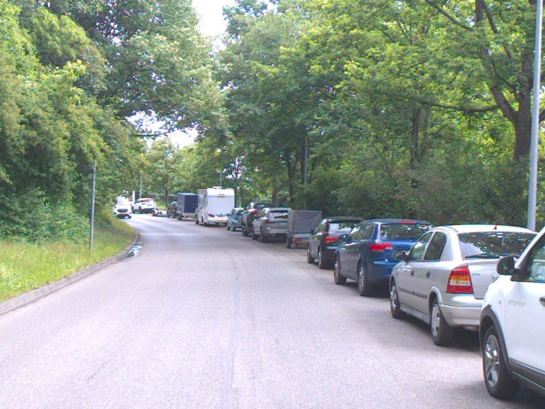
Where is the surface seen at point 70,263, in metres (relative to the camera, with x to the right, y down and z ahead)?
(-4.79, 1.34, 19.65)

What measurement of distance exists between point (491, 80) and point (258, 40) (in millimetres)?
28025

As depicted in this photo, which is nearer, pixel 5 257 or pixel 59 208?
pixel 5 257

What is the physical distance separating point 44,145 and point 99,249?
6.94 meters

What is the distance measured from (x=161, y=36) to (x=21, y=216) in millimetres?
11544

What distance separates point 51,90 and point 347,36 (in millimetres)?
9647

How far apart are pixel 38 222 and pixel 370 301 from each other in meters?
10.6

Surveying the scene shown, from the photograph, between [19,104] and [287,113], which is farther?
[287,113]

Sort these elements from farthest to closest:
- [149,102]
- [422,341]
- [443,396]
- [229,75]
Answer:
[229,75]
[149,102]
[422,341]
[443,396]

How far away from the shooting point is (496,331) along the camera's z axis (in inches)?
289

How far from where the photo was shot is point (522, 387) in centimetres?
702

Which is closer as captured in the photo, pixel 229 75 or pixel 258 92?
pixel 258 92

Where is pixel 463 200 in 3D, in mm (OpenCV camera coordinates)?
(4687, -91, 20216)

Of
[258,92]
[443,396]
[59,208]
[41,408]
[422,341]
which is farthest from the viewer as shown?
[258,92]

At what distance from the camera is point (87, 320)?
12.1 metres

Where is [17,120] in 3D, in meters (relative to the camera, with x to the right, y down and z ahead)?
(-5.85, -1.84, 19.02)

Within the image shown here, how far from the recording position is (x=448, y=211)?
20297mm

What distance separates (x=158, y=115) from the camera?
1630 inches

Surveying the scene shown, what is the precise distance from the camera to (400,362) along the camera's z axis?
29.3ft

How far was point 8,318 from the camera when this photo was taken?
12.3 meters

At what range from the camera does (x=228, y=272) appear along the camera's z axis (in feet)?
71.3

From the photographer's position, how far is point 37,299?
14665 millimetres

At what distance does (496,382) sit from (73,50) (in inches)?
813
